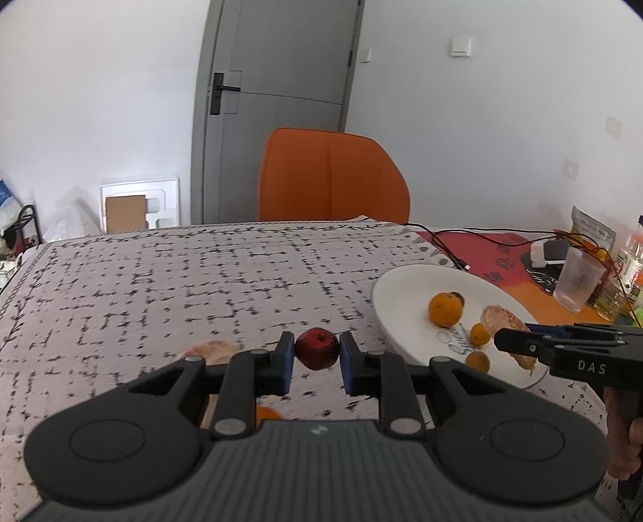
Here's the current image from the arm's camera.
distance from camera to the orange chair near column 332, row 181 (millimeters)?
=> Around 826 millimeters.
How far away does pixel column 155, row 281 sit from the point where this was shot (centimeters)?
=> Pixel column 155, row 281 sits about 31.1 centimeters away.
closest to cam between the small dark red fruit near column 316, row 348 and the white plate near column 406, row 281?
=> The small dark red fruit is closer.
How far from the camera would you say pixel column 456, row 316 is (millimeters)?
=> The depth is 296 millimeters.
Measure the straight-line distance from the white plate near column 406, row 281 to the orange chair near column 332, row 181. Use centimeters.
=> 55.8 centimeters or so.
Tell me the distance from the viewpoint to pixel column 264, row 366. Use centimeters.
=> Looks like 10.0 centimeters.
